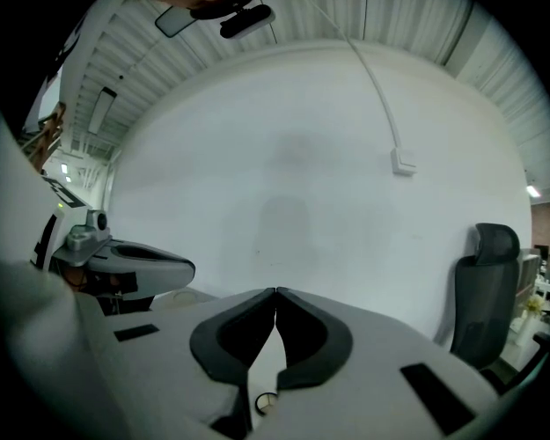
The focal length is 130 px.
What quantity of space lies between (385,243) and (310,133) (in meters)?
0.496

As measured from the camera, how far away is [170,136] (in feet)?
2.449

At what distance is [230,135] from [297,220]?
52.8 centimetres

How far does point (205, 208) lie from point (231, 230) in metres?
0.176

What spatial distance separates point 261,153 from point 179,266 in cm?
51.5

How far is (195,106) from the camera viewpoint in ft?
2.325

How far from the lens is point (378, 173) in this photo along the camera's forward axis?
0.387 meters

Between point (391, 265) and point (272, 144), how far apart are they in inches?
25.13

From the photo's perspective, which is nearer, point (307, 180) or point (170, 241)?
point (307, 180)

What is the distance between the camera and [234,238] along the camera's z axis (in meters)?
0.509

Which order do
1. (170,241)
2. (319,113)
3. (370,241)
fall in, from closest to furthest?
(370,241) < (319,113) < (170,241)

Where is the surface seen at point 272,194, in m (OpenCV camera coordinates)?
(-0.010, -0.096, 0.484)

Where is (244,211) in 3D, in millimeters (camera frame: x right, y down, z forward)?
(-120, -32, 508)

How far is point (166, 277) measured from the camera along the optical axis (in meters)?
0.102

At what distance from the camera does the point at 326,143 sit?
44.8 cm

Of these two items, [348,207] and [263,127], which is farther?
[263,127]

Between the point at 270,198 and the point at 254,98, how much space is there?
0.596 metres

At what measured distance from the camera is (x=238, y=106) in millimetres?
588

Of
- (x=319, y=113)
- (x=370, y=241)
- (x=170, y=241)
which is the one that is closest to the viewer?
(x=370, y=241)

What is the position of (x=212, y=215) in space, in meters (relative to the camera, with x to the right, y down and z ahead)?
(-0.273, -0.021, 0.549)

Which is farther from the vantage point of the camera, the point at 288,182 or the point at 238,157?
the point at 238,157

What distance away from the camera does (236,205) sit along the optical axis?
521mm

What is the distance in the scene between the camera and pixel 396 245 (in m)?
0.352
